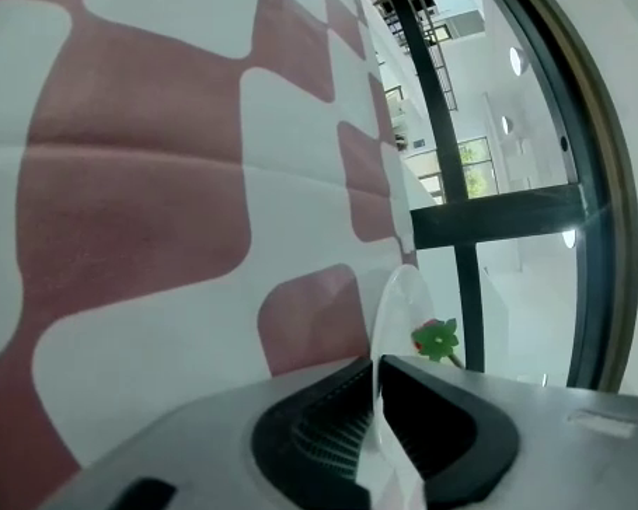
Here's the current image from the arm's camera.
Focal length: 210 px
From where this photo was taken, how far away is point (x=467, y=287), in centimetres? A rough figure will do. 26cm
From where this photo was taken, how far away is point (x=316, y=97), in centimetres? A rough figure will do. 11cm
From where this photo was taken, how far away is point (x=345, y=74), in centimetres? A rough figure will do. 14cm
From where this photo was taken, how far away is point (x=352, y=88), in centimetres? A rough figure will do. 14cm
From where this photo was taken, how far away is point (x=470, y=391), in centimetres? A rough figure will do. 5cm
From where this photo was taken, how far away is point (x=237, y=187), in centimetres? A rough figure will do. 7cm
